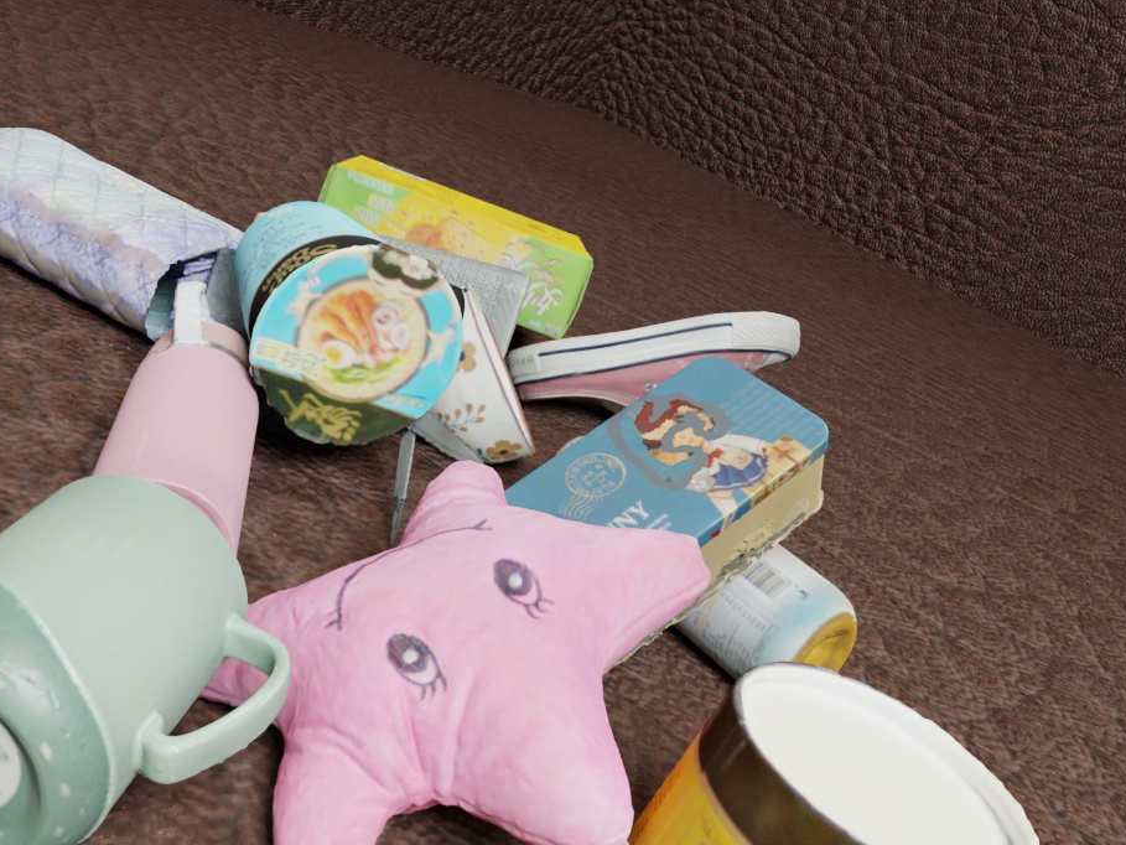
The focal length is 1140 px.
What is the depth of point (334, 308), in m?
0.553
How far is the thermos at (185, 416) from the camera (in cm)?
52.3
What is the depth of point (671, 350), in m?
0.812
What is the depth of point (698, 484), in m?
0.524
